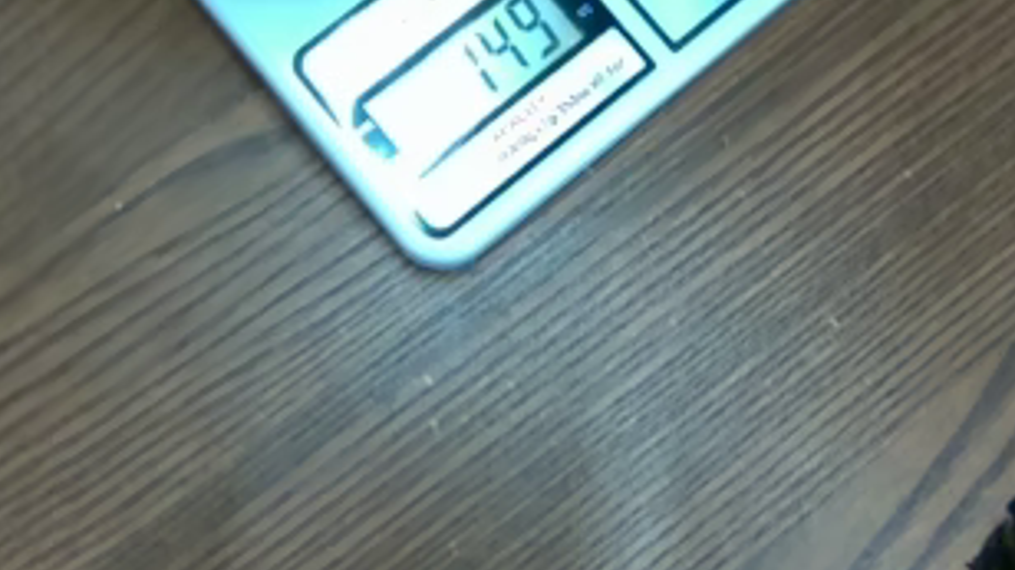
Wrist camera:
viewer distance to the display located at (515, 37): 0.255 m
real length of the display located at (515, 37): 0.051 m
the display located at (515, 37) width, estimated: 0.020 m
